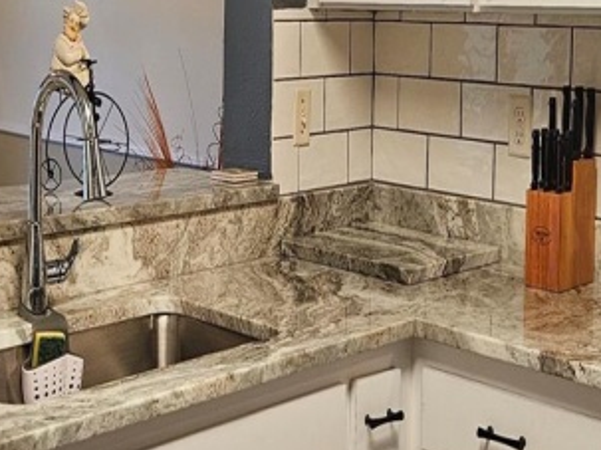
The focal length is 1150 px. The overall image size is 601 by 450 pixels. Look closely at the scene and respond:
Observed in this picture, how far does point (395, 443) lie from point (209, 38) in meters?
1.70

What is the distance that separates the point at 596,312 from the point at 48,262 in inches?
38.3

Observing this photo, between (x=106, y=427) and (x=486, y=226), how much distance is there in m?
1.16

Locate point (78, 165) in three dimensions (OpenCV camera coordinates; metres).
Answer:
(-0.75, -0.20, 3.86)

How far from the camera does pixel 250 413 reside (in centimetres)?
182

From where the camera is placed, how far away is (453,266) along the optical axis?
7.70ft

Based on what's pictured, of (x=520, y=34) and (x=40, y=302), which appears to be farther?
(x=520, y=34)

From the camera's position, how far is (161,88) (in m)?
3.64

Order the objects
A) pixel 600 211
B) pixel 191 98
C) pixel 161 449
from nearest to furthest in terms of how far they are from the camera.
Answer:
1. pixel 161 449
2. pixel 600 211
3. pixel 191 98

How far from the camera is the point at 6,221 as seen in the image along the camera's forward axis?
6.46 ft

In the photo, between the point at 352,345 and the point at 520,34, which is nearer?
the point at 352,345

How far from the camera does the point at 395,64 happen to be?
259 centimetres

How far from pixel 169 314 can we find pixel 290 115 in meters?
0.55

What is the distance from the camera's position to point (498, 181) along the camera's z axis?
2461 mm

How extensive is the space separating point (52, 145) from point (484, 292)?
2.13 metres

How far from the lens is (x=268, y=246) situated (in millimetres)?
2456

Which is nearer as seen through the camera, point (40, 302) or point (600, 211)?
point (40, 302)

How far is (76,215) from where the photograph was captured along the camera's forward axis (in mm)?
2073

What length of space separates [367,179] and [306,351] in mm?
888

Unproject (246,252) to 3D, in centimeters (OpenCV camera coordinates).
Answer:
(-11, 6, 241)

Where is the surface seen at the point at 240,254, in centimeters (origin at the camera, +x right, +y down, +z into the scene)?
(-12, 6, 240)

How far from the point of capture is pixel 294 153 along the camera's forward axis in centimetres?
249

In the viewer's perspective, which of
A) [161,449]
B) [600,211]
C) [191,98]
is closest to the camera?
[161,449]
